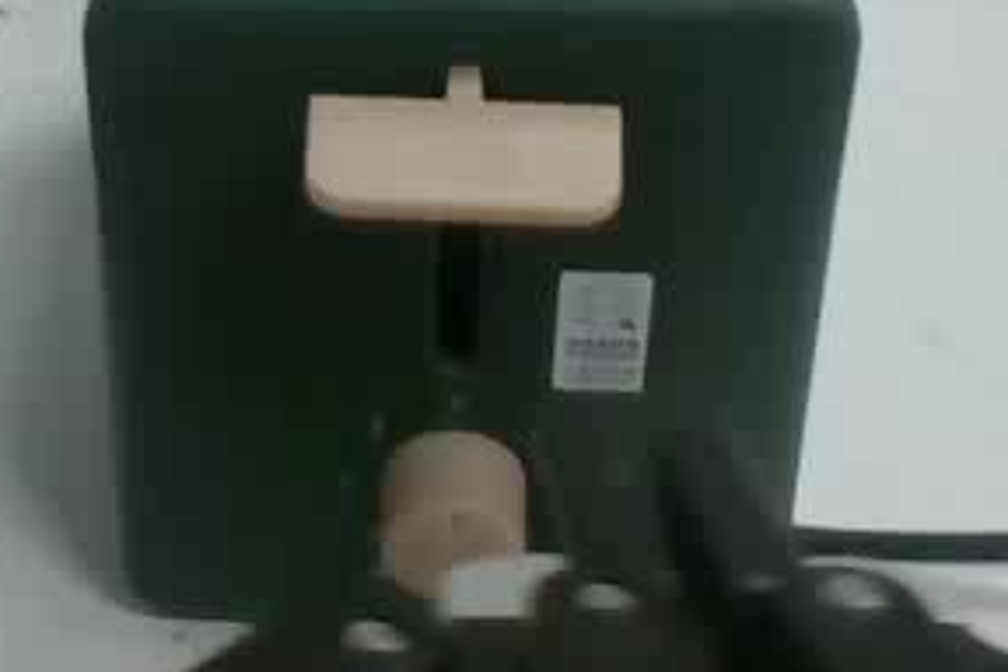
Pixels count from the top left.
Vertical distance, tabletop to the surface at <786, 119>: 0.135 metres
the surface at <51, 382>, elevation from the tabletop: 0.000 metres
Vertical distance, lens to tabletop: 0.345 metres
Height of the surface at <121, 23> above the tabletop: 0.154 metres
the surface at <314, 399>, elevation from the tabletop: 0.071 metres
